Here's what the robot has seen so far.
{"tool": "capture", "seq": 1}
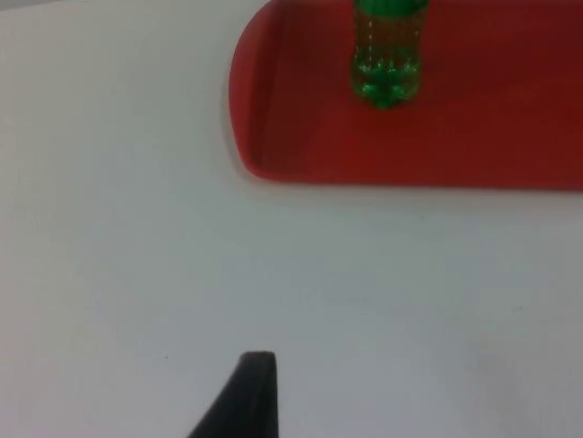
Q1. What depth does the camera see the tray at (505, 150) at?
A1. 53.6 centimetres

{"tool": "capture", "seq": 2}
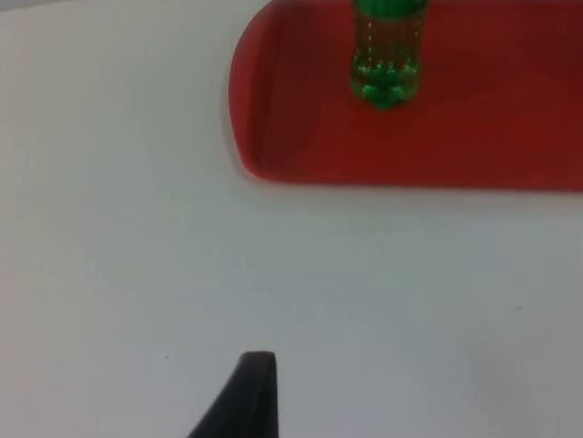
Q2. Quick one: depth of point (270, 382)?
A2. 10.4 centimetres

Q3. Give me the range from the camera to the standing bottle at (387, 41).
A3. 52.8 centimetres

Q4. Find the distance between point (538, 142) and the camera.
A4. 54.1 centimetres

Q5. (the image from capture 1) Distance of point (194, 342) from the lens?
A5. 44.2 centimetres

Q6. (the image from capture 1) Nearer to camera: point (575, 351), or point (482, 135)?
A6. point (575, 351)

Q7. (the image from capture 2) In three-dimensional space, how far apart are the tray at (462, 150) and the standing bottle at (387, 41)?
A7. 10.7 centimetres

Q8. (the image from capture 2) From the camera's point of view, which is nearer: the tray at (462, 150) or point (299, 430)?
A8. point (299, 430)

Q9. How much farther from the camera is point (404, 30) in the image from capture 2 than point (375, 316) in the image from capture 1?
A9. 7.3 centimetres

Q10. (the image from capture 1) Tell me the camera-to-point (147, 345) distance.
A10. 44.3 centimetres

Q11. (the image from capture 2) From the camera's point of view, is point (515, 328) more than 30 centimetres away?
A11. yes

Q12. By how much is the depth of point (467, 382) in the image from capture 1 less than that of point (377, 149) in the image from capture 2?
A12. 13.0 centimetres

